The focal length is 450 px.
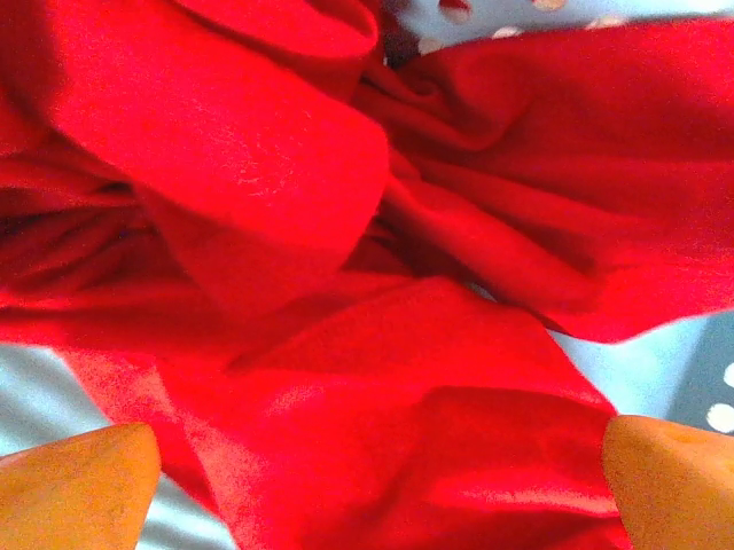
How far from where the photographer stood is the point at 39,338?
0.093 metres

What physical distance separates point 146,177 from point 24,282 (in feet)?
0.162

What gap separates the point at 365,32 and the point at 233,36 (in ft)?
0.091

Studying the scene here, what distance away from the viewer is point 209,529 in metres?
0.137

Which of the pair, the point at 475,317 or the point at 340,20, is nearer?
the point at 340,20

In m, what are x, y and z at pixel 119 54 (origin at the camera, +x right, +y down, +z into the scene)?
(-0.030, -0.026, 0.052)

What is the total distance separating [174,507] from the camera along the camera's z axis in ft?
0.447

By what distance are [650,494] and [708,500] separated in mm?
14

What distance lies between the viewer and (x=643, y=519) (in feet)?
0.264

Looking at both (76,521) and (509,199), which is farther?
(509,199)

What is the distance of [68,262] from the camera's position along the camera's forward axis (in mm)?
90

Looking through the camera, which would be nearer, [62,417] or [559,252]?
[559,252]

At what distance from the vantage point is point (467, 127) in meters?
0.113

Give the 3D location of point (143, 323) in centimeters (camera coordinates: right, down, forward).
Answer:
(-4.8, 1.0, 9.3)

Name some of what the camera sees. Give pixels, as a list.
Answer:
- shirt (264, 149)

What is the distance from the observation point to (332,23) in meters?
0.072

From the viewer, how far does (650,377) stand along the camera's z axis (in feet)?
0.509

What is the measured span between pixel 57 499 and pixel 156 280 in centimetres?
4.2
